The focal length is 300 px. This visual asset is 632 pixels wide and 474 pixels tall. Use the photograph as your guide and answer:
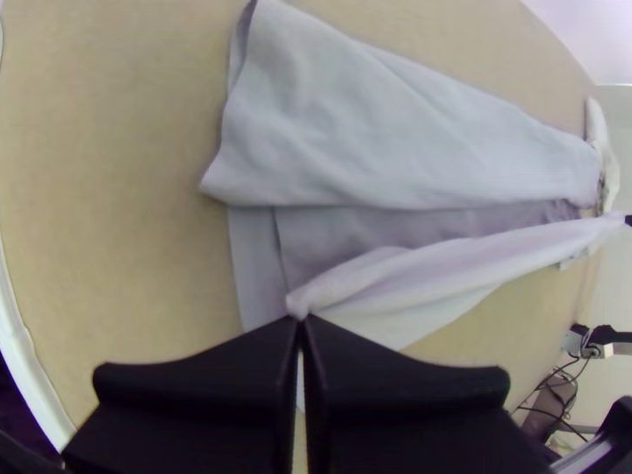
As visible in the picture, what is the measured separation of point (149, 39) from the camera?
0.410 ft

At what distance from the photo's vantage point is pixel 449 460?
0.101ft

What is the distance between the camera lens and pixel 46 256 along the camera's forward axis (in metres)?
0.121

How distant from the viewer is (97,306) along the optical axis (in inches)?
5.47

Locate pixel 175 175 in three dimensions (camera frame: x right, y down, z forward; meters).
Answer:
(-0.075, -0.034, 0.148)

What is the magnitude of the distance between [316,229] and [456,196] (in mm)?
116

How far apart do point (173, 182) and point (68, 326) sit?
112mm

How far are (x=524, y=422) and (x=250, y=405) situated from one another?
3.058 ft

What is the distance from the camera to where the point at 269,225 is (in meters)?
0.174

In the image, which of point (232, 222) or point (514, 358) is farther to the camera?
point (514, 358)

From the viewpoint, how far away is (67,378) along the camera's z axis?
0.433 feet

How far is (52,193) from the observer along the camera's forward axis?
0.386ft

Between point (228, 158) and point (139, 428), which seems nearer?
point (139, 428)

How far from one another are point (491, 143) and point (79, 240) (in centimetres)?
33.2

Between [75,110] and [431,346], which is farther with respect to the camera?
[431,346]

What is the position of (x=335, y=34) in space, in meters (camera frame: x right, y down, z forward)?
(0.013, -0.120, 0.151)

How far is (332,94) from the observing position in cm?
16.2
